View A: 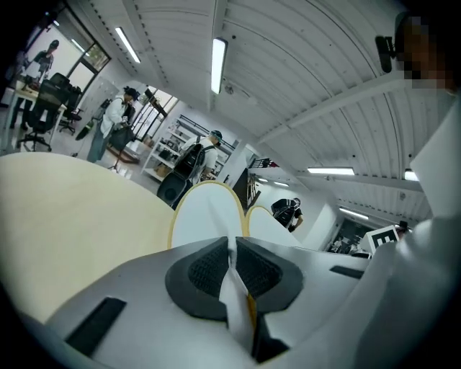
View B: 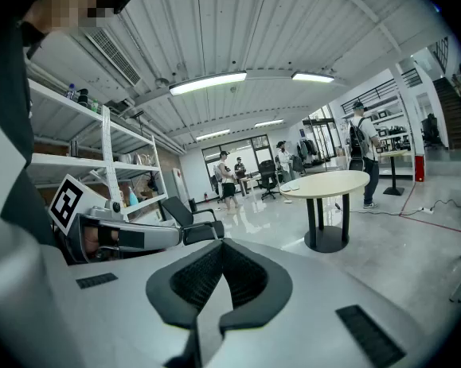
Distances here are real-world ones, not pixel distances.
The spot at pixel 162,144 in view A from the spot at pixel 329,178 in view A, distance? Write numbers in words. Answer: Fifteen feet
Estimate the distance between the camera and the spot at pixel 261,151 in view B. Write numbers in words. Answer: Seventeen feet
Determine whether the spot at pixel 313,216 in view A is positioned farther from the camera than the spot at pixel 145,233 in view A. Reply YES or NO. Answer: YES
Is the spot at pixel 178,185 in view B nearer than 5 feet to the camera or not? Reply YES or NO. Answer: NO
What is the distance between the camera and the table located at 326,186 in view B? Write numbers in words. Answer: Three feet
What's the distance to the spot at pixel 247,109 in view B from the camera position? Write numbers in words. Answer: Eleven feet
